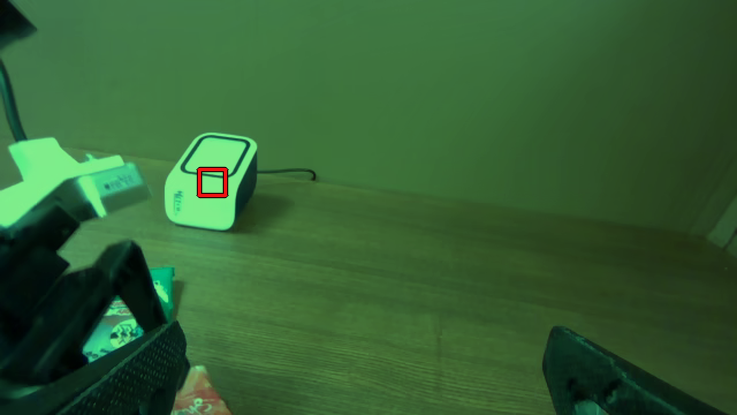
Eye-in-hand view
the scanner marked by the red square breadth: 10 centimetres.
